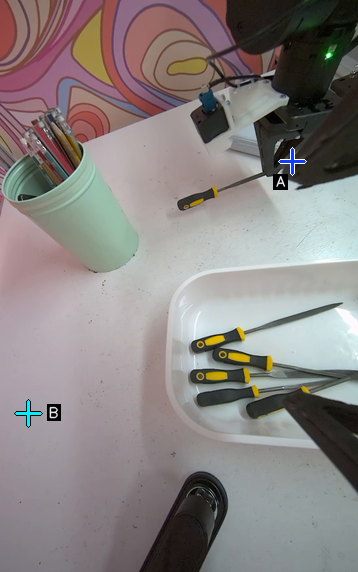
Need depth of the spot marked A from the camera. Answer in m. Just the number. 0.085
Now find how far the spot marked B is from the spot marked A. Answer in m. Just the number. 0.378
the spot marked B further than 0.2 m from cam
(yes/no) yes
